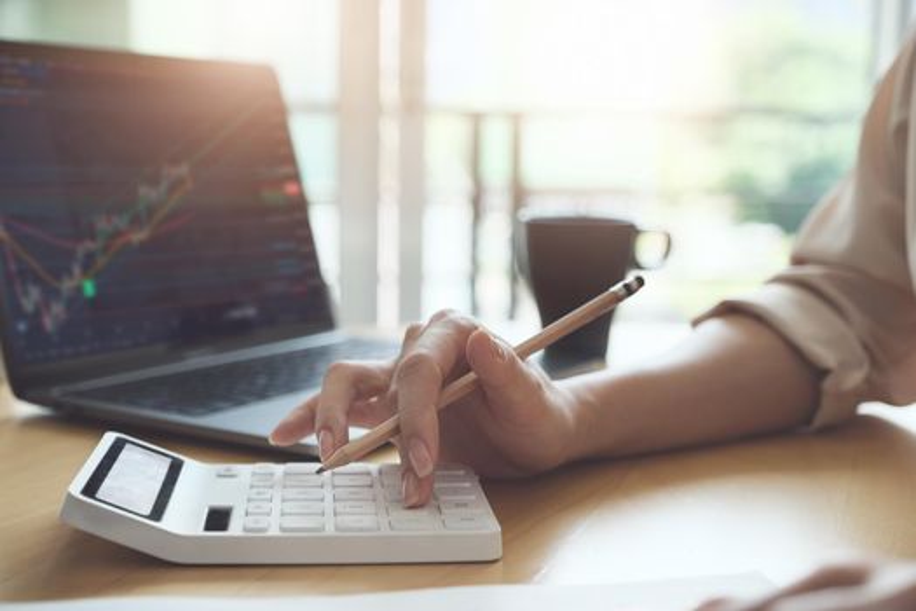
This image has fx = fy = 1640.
Estimate the distance that separates the white calculator at (274,510) and the wooden pencil at (468,377).
Options: 10.8 centimeters | 5.4 centimeters | 21.4 centimeters
-> 10.8 centimeters
Work out how far the wooden pencil is from the camera's viewpoint.
Options: 143.2 centimeters | 71.5 centimeters
-> 71.5 centimeters
Which of these is closer to the viewer: the dark coffee mug or the white calculator?
Options: the white calculator | the dark coffee mug
-> the white calculator
The laptop keyboard at (236,381): how much farther than the spot at (355,524)?
Options: 46.9 centimeters | 23.5 centimeters
-> 23.5 centimeters
depth of the spot at (81,105)
Options: 319.8 centimeters | 136.9 centimeters | 209.2 centimeters | 89.5 centimeters
-> 89.5 centimeters
Give the depth of the spot at (410,498) relative to the camera.
Options: 37.3 centimeters | 67.2 centimeters | 121.1 centimeters
-> 67.2 centimeters
Give an estimate of the distance between the spot at (410,498) and the dark coffee mug at (578,276).
Options: 15.5 centimeters | 7.7 centimeters | 31.3 centimeters
-> 31.3 centimeters
100 centimeters: is the spot at (110,524) farther than that from the camera?
Options: No | Yes
-> No
